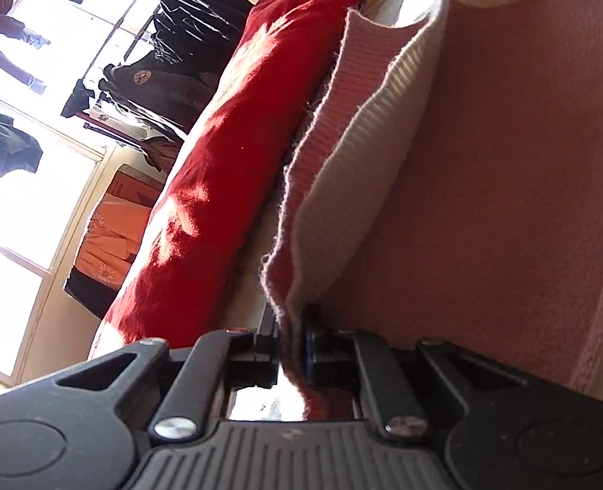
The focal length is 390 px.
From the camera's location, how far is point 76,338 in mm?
2036

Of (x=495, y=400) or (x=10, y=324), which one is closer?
(x=495, y=400)

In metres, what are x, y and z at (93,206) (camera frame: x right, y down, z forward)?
(-1.223, -0.212, 2.073)

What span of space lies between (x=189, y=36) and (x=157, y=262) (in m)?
1.711

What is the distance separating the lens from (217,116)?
56.5 centimetres

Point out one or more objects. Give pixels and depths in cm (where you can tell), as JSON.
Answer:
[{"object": "large pink panel", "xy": [517, 175]}, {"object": "orange box", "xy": [112, 233], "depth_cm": 151.7}]

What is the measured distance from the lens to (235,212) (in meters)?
0.520

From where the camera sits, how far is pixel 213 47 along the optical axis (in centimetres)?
180.7

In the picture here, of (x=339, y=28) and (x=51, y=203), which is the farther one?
(x=51, y=203)

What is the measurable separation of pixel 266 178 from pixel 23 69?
177.4cm

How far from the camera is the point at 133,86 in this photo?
1.280 meters

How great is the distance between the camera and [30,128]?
6.243ft

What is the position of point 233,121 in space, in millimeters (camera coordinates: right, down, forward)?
(-98, -177, 540)

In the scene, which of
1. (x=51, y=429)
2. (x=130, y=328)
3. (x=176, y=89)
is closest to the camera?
(x=51, y=429)

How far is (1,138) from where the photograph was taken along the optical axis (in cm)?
136.7

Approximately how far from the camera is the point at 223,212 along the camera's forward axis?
516mm

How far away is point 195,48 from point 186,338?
5.905ft

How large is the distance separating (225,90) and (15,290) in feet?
6.944
